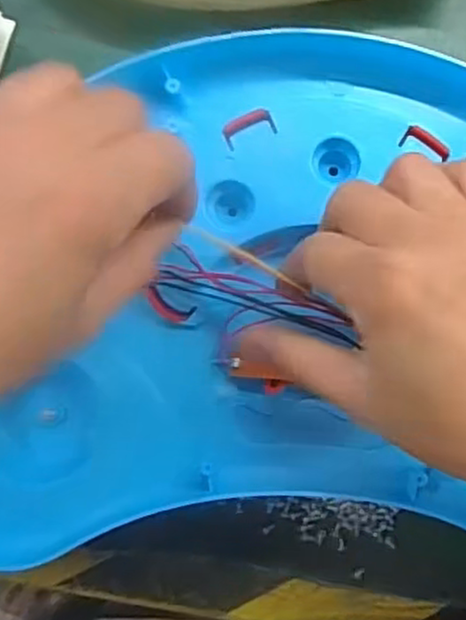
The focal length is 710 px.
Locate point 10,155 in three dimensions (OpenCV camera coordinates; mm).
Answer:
(-57, -41, 202)

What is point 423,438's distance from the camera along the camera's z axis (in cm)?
22.1

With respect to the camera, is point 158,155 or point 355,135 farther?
point 355,135

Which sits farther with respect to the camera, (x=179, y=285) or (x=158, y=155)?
(x=179, y=285)

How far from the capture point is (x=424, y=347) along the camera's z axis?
0.214m

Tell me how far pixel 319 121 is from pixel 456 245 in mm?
113

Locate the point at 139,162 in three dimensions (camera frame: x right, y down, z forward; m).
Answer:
(-0.026, -0.043, 0.215)

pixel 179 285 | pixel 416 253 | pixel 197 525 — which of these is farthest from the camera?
pixel 197 525

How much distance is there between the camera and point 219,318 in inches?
12.29

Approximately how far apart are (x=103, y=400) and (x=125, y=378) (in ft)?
0.044

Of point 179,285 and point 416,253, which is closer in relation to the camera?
point 416,253

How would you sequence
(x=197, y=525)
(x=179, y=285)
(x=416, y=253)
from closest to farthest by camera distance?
(x=416, y=253) < (x=179, y=285) < (x=197, y=525)

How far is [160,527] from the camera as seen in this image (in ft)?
1.123

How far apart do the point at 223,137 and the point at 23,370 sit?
0.148 metres

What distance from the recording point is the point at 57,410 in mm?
324

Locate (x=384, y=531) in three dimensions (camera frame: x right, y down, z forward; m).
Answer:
(0.075, 0.109, 0.337)

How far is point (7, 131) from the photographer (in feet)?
0.675

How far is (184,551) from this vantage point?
13.51 inches

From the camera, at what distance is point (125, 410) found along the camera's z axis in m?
0.319

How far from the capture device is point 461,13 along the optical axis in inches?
13.77

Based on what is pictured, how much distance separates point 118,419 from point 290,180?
0.423 feet

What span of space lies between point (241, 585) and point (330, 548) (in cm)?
4.6

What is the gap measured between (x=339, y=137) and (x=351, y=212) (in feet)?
0.211
